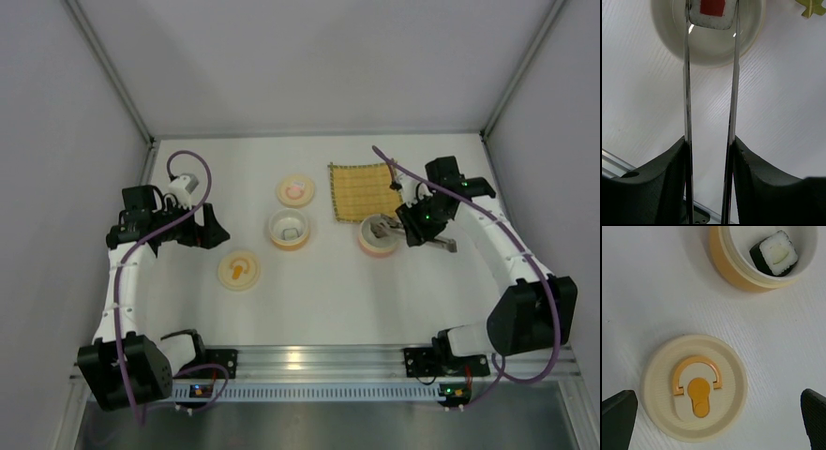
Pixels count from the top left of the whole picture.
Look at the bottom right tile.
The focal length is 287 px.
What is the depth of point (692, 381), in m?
0.298
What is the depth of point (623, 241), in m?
0.289
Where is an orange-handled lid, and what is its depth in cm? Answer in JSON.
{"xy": [693, 396], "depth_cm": 30.0}
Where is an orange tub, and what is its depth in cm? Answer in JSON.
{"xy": [728, 246], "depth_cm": 28.1}
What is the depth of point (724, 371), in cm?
31.6
